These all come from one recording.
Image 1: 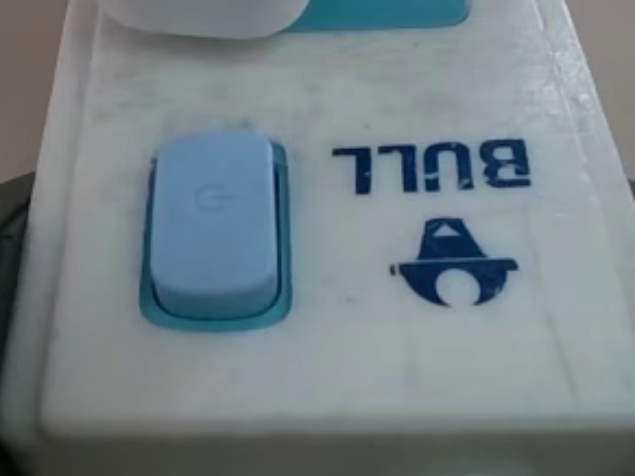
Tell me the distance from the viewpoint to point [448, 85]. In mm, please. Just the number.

88

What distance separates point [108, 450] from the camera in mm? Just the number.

70

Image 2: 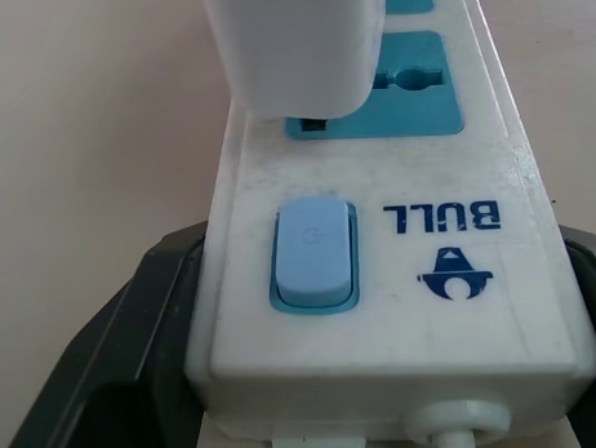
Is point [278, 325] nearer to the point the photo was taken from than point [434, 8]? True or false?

True

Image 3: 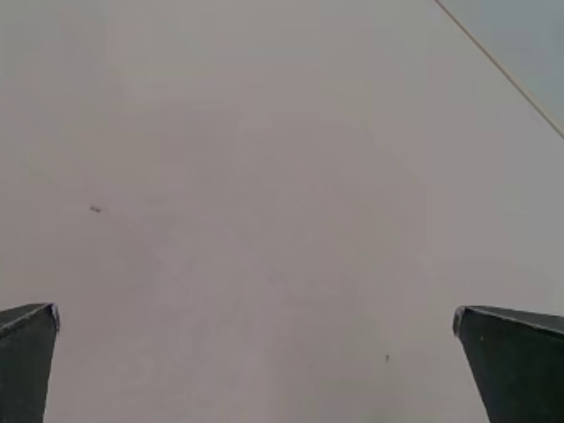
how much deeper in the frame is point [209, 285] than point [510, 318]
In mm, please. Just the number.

174

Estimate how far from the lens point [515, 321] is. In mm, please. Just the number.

89

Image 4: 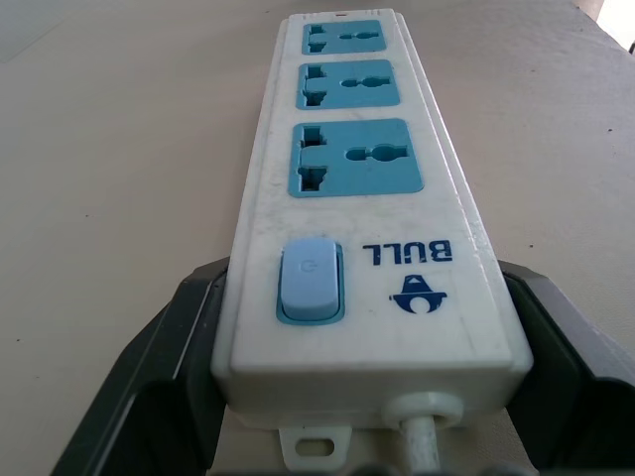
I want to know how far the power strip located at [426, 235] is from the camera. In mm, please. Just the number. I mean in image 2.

77

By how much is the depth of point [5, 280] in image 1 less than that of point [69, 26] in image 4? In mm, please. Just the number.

273

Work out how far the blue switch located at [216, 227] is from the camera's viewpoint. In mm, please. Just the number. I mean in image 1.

74

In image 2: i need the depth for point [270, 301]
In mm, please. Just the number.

73

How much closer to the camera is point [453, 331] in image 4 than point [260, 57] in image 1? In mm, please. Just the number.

21

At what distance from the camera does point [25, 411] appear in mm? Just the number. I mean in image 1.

69

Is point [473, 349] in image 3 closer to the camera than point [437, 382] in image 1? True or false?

False

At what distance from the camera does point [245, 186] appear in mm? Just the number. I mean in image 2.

87

